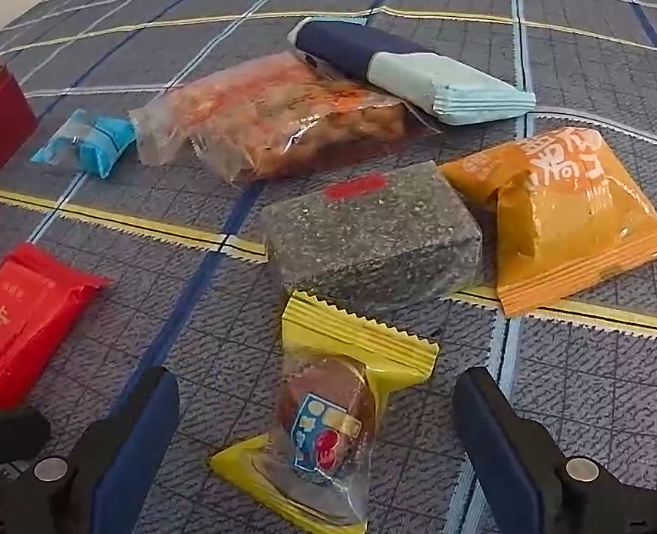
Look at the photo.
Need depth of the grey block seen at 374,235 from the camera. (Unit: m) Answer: Approximately 0.134m.
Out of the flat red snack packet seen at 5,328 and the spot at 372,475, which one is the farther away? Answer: The flat red snack packet seen at 5,328, I'd say.
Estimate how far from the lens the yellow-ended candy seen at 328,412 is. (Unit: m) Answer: Estimated at 0.105m.
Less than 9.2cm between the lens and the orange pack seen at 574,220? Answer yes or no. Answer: No.
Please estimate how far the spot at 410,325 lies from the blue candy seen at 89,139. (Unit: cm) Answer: About 17.5cm.
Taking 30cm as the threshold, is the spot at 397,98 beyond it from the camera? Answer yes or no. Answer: No.
